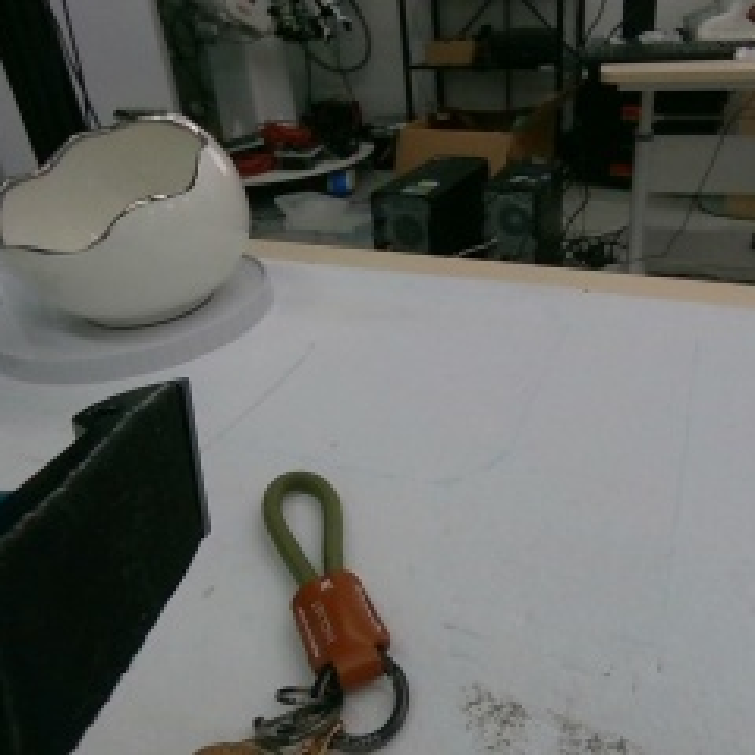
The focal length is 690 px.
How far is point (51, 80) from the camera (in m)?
1.38
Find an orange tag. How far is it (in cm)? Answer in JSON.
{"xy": [338, 624], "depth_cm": 20.5}
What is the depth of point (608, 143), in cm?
263.4
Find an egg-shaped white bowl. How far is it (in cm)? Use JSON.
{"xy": [121, 224], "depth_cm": 33.6}
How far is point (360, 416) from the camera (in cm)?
32.5
